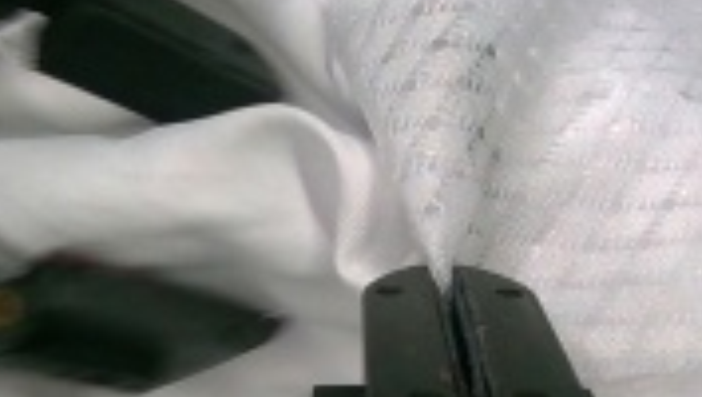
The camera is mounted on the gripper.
real distance point <216, 248> to point <200, 192>: 0.010 meters
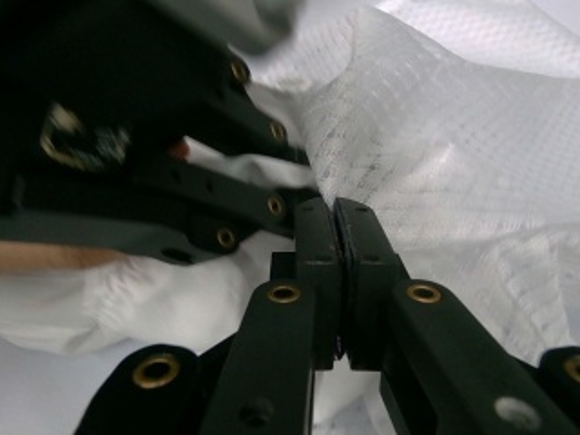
real distance point <22, 376> to point <113, 131>: 0.189 meters
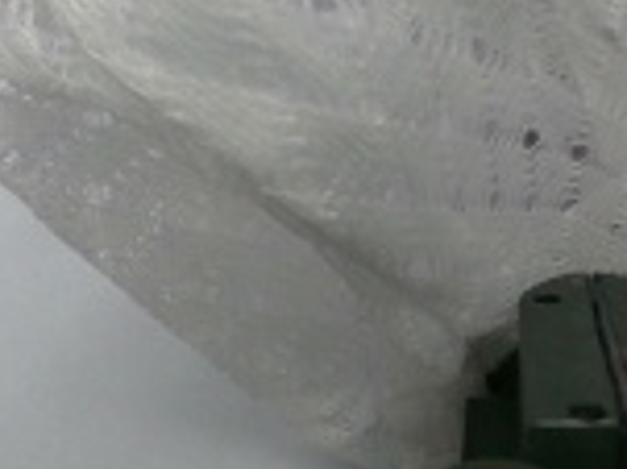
real distance point <213, 39> to point <255, 80>: 0.004 meters
